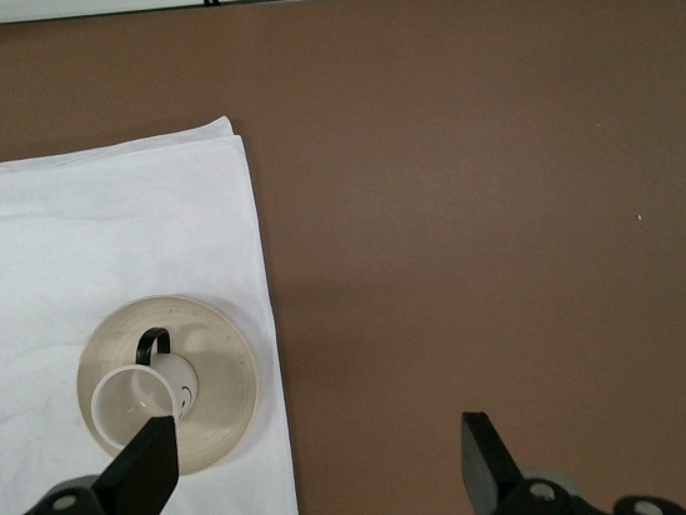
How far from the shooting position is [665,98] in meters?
0.59

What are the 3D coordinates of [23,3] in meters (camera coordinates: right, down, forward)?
(-0.412, -0.328, 0.617)

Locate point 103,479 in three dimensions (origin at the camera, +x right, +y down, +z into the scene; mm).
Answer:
(-57, 53, 117)

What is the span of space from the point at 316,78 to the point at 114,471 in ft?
1.84

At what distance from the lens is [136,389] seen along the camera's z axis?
622mm

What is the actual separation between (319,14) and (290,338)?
411 millimetres

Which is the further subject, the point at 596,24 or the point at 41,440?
the point at 41,440

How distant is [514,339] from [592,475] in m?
0.20

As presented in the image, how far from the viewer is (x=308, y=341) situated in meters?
0.62

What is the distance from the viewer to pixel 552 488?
104 mm

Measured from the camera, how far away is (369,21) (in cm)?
60.0

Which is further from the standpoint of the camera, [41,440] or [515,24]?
[41,440]

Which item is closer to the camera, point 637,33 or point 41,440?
point 637,33

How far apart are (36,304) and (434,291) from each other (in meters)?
0.51

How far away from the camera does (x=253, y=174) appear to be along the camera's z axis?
0.61 m

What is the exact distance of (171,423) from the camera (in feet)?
0.49

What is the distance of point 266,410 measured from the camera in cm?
61.7

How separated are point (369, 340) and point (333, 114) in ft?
0.95

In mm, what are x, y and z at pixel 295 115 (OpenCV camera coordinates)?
(-60, -179, 608)

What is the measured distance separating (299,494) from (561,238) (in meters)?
0.47

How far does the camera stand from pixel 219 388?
0.62 metres
